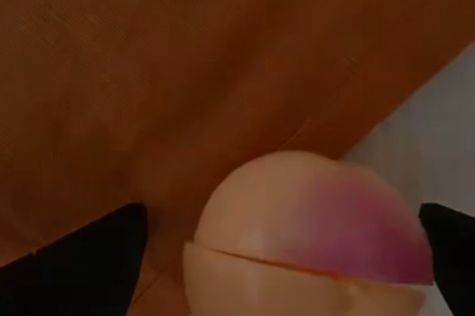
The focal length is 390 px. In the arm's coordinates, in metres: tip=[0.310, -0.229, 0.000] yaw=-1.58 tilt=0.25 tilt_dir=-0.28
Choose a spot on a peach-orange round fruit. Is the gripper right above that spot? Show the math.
Peach-orange round fruit: at (307, 262)
Where the gripper would land: (284, 226)
Offset right in the image: about -0.001 m
Offset up in the image: about 0.003 m
Image right, in the arm's axes = (cos(yaw), sin(yaw)) = (cos(-1.58), sin(-1.58)) = (-0.009, -1.000)
Image up, in the arm's axes = (-sin(yaw), cos(yaw)) = (1.000, -0.009)
Move = offset right * image right + offset up * image up = -0.001 * (-0.009, -1.000) + 0.003 * (1.000, -0.009) = (0.003, 0.001) m
Target = tip + move = (0.310, -0.229) + (0.003, 0.001) = (0.313, -0.228) m
Distance to move = sqrt(0.003^2 + 0.001^2) = 0.003 m
Lined up (within 0.02 m)? 0.003 < 0.02, so yes
